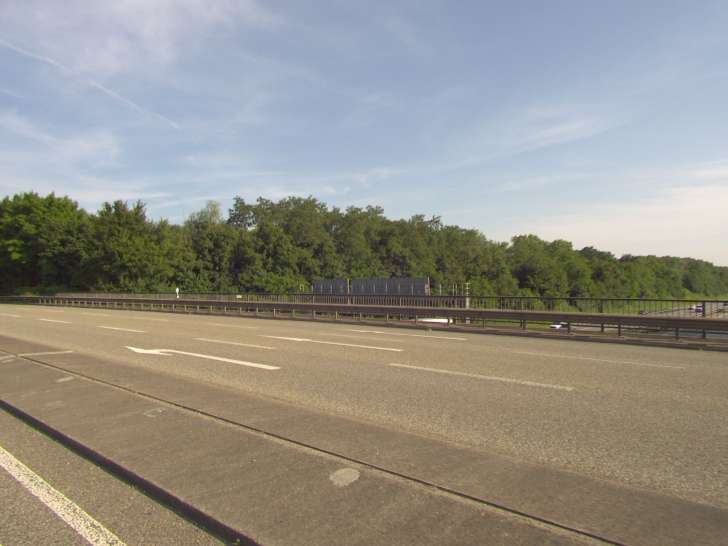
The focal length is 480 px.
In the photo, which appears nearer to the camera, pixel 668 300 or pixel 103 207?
pixel 668 300

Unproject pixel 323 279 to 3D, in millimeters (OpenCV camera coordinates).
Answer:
(-5355, 791, 62743)

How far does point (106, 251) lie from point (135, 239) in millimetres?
3316

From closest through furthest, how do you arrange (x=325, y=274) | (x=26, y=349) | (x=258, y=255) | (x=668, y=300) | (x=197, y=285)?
(x=26, y=349)
(x=668, y=300)
(x=197, y=285)
(x=258, y=255)
(x=325, y=274)

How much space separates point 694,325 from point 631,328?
214 centimetres

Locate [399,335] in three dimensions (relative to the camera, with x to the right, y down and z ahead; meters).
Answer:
(1.09, 1.92, 15.33)

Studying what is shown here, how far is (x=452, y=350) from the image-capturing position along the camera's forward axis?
10987 millimetres

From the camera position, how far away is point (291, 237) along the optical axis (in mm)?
61213

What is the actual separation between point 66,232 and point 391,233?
142 ft

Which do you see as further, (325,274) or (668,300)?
(325,274)

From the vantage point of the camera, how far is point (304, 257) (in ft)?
189

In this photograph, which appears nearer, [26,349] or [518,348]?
[26,349]

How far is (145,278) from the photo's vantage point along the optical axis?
150 ft

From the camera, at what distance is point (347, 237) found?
68.6 meters

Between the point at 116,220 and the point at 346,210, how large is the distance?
30.0m

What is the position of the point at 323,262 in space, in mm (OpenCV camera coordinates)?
(-5465, -1295, 63154)

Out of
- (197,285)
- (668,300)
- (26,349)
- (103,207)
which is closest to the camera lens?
(26,349)

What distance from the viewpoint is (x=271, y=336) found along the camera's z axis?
46.5ft

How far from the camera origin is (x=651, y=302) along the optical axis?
14.4 metres

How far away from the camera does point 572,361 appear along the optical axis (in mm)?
9709

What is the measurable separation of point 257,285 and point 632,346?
148 feet

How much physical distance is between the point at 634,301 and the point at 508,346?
4.88 m

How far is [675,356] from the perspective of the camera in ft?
35.2
